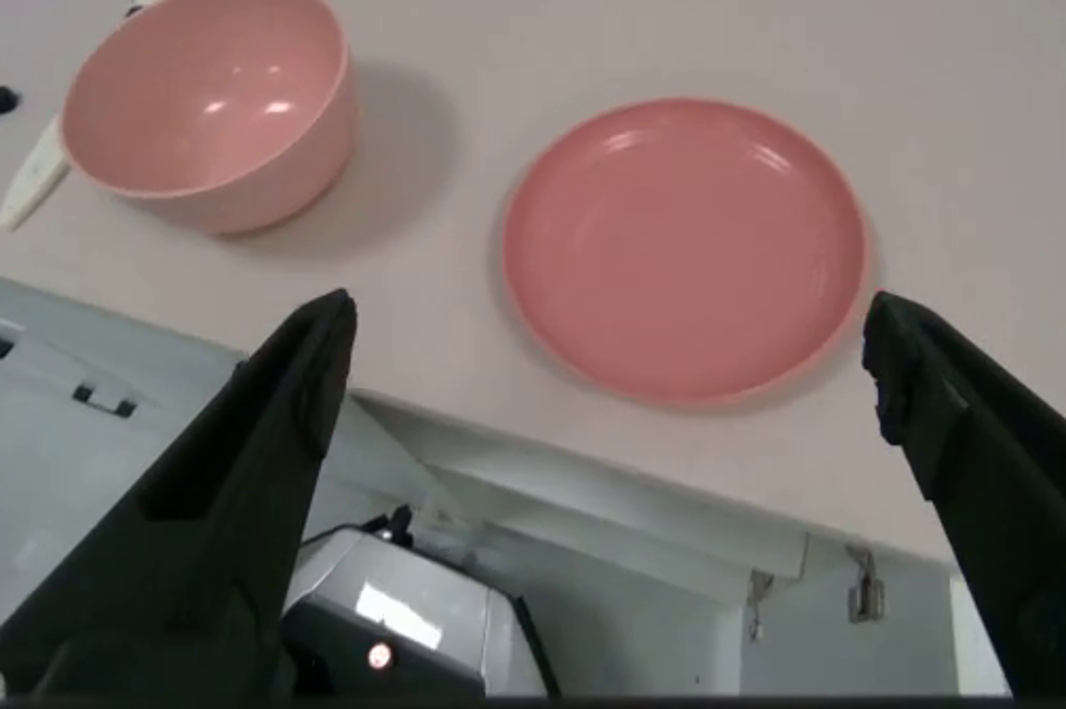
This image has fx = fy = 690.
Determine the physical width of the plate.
168 mm
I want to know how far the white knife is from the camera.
410 mm
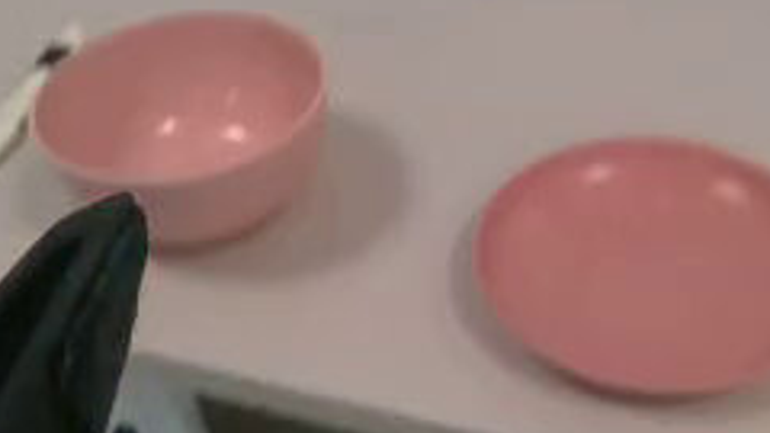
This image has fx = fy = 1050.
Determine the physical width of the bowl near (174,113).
143 mm
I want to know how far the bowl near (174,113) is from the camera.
573 mm
